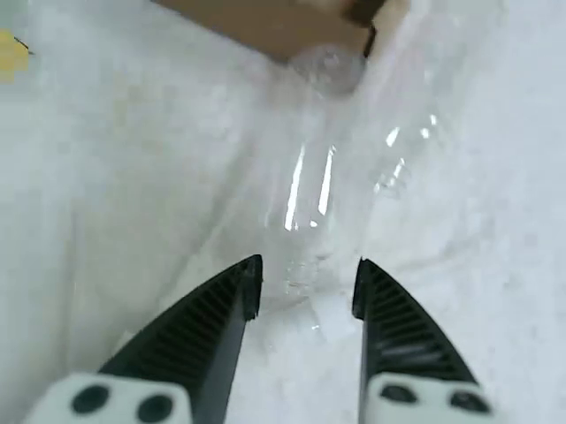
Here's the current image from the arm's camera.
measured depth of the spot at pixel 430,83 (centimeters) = 23
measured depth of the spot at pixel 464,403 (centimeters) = 7
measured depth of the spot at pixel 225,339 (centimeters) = 10
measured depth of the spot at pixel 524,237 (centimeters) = 21
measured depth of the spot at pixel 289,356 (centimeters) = 19
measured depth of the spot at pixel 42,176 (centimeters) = 20
